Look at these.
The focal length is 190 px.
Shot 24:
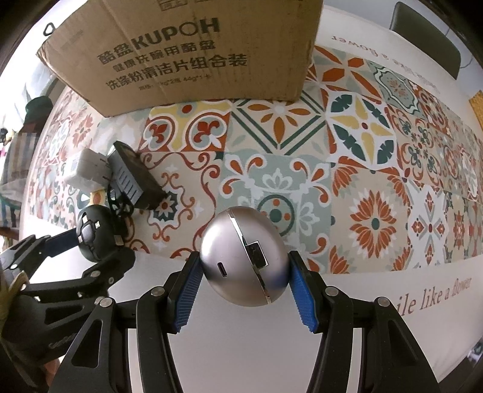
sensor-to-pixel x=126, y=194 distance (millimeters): 125
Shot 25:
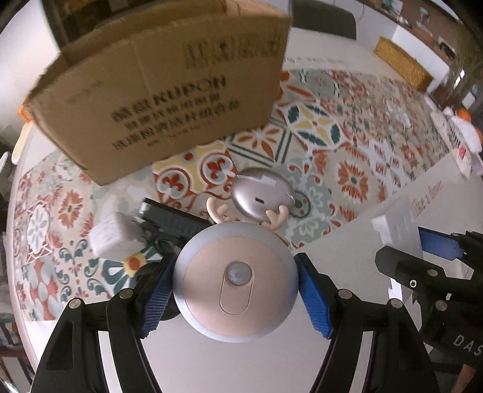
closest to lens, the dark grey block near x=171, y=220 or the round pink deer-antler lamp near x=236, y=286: round pink deer-antler lamp
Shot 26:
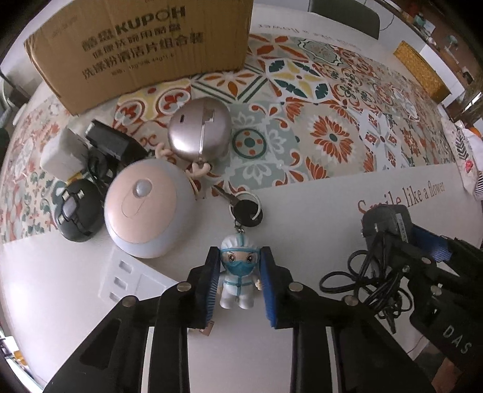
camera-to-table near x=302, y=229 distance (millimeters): 141
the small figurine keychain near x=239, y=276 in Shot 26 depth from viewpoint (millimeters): 110
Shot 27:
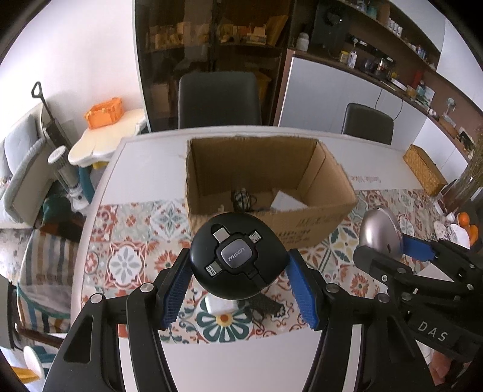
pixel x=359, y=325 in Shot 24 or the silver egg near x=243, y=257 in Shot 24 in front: pixel x=359, y=325 in Shot 24
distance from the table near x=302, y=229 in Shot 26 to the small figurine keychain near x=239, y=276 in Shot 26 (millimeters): 64
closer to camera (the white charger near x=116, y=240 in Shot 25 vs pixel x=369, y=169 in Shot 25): white charger near x=116, y=240 in Shot 25
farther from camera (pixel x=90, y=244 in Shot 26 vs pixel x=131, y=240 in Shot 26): pixel x=90, y=244 in Shot 26
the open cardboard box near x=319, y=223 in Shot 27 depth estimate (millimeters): 248
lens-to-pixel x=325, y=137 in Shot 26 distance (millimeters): 165
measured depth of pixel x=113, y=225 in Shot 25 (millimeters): 135
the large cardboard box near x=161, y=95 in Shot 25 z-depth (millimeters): 135
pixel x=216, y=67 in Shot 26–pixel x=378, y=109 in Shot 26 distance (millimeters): 240
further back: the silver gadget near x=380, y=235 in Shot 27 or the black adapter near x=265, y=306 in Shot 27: black adapter
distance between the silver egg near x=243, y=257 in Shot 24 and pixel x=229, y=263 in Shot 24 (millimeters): 8
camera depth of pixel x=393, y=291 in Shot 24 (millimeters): 120
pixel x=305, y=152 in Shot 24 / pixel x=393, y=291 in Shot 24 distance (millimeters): 156
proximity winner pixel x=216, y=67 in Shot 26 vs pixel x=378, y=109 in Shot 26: pixel x=216, y=67 in Shot 26
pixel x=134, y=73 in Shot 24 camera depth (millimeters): 107
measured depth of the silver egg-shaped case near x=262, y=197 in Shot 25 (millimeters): 171
